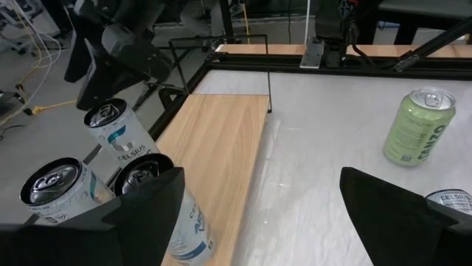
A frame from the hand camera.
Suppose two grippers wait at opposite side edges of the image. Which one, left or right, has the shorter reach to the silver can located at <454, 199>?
Right
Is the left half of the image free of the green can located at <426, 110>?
Yes
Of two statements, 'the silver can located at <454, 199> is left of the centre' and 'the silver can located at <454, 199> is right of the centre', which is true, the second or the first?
The second
